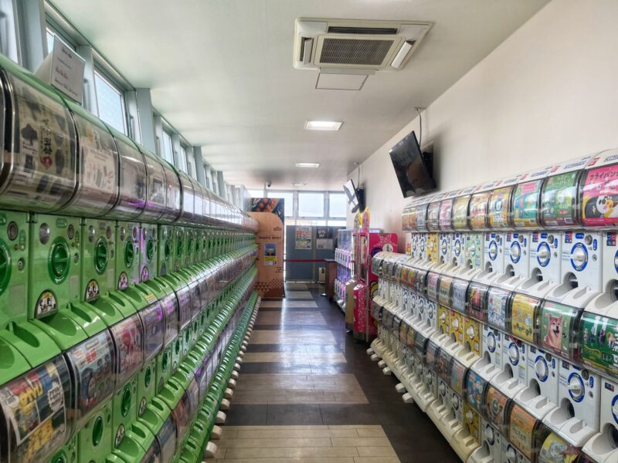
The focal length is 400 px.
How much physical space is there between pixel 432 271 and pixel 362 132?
3329 millimetres

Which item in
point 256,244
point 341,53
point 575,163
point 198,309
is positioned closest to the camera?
point 575,163

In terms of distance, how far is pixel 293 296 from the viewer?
37.5 feet

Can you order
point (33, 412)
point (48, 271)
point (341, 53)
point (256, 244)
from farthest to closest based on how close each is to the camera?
point (256, 244), point (341, 53), point (48, 271), point (33, 412)

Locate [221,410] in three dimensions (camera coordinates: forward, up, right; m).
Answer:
(3.91, -1.74, -0.85)

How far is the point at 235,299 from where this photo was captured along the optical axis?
17.2 ft

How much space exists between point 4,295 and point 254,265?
9.13 metres

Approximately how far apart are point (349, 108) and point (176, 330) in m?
3.94

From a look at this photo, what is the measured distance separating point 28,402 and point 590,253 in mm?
2264

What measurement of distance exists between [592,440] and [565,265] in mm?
833

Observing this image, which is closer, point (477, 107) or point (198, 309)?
point (198, 309)

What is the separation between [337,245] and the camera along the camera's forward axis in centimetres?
1116

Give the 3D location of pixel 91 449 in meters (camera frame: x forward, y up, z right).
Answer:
(1.34, -0.73, -0.72)

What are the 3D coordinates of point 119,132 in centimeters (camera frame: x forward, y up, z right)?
(156, 39, -74)

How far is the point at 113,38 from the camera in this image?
3.32m

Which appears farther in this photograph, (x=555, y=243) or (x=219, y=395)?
(x=219, y=395)

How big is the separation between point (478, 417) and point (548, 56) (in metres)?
2.56

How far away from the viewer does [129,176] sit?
4.81ft

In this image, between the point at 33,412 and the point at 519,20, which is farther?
the point at 519,20

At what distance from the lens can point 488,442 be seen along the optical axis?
2773 millimetres

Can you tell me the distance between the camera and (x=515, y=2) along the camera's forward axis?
2.69 meters

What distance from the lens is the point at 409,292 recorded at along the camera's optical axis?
457 cm

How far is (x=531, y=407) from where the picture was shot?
223 centimetres
